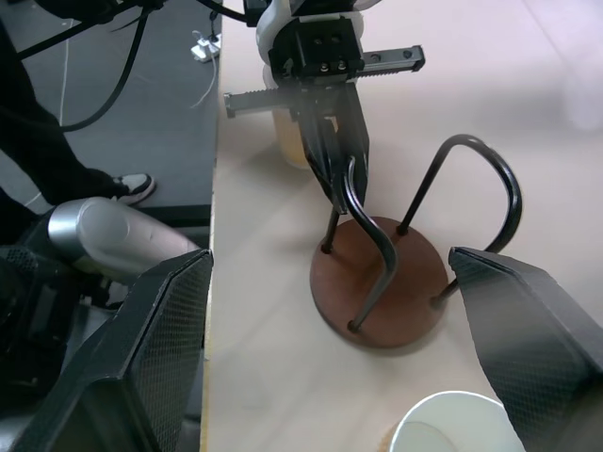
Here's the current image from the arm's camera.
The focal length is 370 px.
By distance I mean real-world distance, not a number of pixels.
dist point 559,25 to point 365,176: 43 cm
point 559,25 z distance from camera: 44 cm
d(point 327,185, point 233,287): 12 cm
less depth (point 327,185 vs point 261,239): Point 327,185
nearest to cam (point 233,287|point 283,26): Point 283,26
